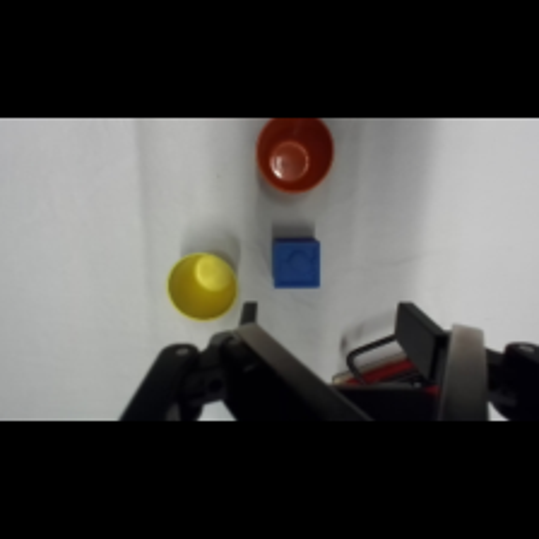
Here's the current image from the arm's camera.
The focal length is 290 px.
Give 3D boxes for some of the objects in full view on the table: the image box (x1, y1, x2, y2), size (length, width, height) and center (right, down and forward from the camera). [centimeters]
1. yellow cup: [168, 253, 238, 322]; [8.0, 6.6, 7.0]; [-8.0, 2.1, 37.6] cm

